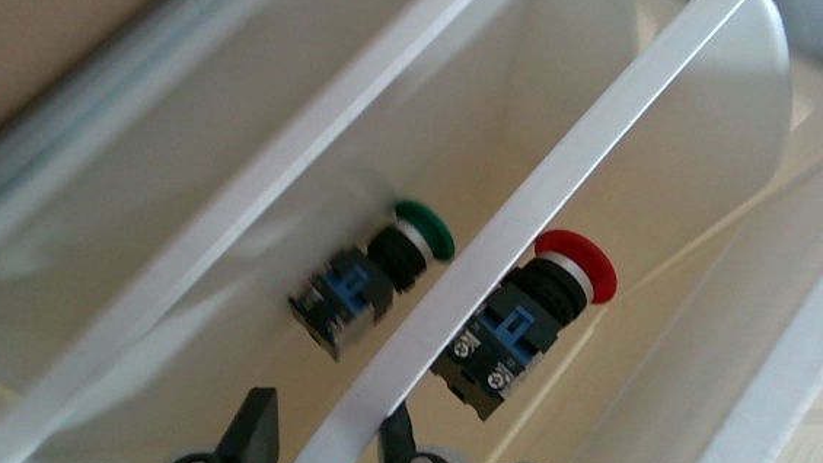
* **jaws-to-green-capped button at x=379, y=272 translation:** Right by 1.8 cm, up by 2.5 cm and forward by 9.3 cm.
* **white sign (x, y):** Not in this picture.
